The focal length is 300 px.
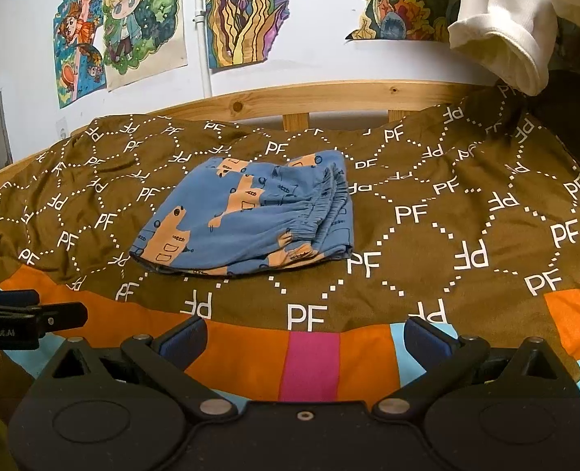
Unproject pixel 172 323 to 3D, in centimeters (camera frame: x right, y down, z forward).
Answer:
(-10.8, 7.9, 25.5)

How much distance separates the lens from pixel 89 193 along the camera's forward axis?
379 millimetres

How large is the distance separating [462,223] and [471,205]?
30 millimetres

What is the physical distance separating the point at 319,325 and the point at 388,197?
15.0cm

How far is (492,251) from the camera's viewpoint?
21.9 cm

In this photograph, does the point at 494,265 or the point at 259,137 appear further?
the point at 259,137

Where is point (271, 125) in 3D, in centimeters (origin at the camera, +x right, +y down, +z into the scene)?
(-3.5, -20.3, 53.4)

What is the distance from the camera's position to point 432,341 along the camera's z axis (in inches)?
3.63

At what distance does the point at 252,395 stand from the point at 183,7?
28.32 inches

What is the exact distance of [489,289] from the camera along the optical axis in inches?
7.82

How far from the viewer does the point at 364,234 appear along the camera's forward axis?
0.905ft

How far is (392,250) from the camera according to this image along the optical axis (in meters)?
0.259

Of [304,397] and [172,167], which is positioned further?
[172,167]

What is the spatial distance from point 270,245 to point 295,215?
3.7 centimetres

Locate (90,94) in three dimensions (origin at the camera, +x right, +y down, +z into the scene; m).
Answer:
(-0.554, -0.390, 0.641)

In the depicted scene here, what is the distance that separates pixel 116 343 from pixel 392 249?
27.0 centimetres

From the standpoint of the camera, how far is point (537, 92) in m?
0.223

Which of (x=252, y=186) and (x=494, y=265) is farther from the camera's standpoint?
(x=252, y=186)

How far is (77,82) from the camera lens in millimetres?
631

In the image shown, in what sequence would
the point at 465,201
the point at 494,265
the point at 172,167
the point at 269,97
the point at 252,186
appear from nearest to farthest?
1. the point at 494,265
2. the point at 465,201
3. the point at 252,186
4. the point at 172,167
5. the point at 269,97

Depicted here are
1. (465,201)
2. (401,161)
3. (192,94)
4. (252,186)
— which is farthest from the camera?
(192,94)

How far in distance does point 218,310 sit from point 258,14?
55.8 centimetres

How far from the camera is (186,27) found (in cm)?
52.4
